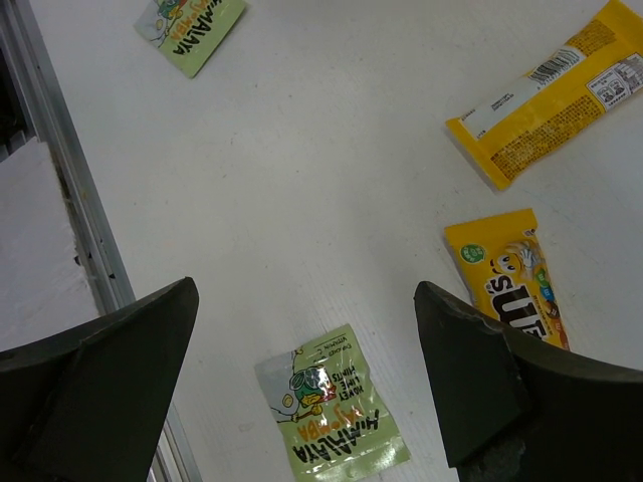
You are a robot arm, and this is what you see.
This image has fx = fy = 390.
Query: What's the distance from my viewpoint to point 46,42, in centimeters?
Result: 46.1 centimeters.
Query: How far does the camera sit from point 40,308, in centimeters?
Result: 40.5 centimeters.
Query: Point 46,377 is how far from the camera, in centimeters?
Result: 6.9 centimeters.
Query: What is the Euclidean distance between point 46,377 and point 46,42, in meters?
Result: 0.549 meters.
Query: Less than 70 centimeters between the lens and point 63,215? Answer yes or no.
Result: Yes.
